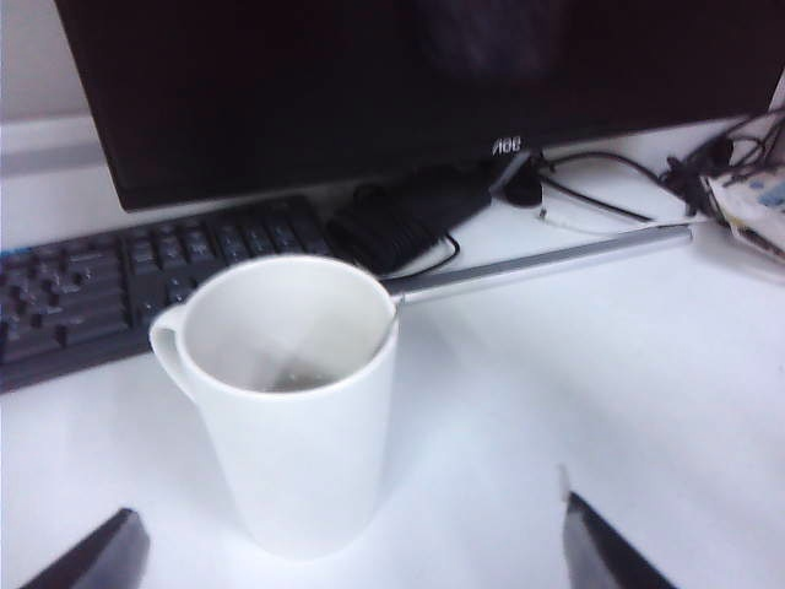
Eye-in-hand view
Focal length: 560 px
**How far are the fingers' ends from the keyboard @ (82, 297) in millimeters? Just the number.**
347

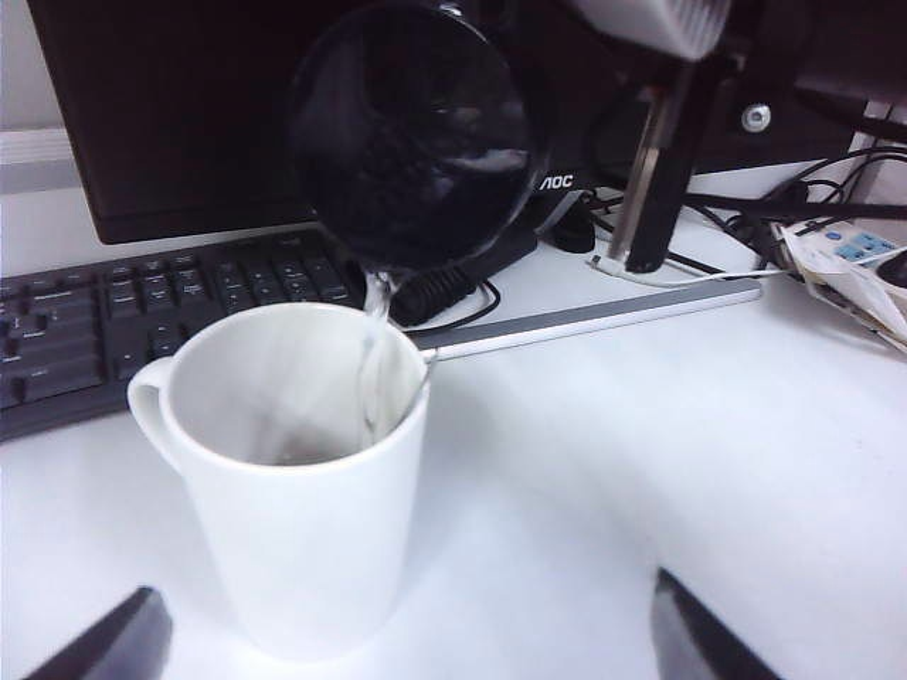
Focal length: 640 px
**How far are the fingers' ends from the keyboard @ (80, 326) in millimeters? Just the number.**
353

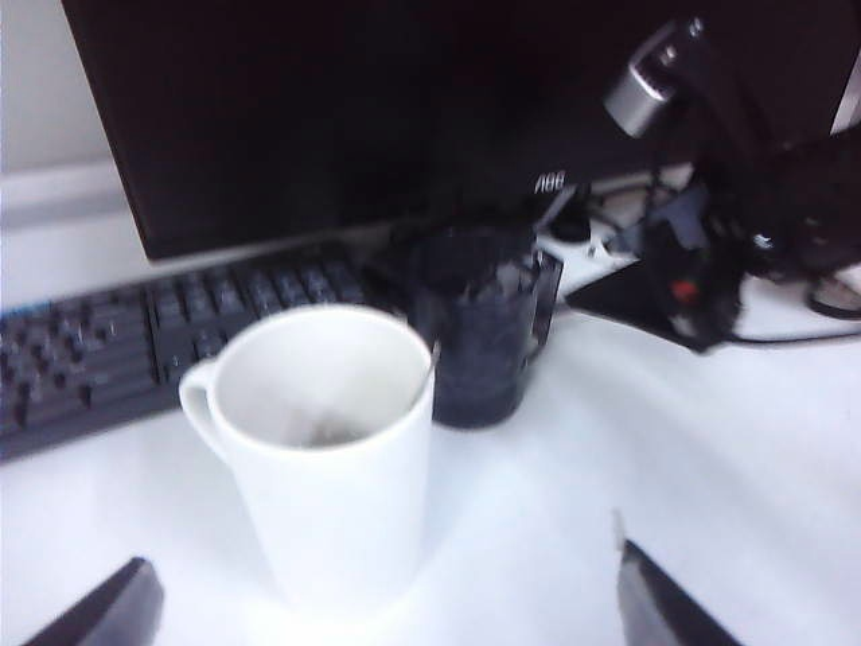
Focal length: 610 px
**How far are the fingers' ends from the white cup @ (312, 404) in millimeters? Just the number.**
194

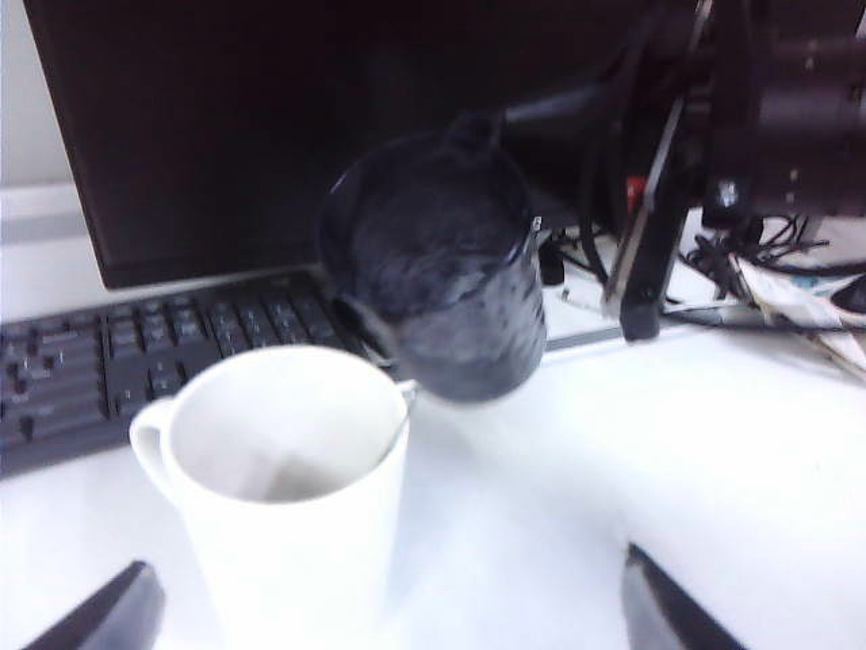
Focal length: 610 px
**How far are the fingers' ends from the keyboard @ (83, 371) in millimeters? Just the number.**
352

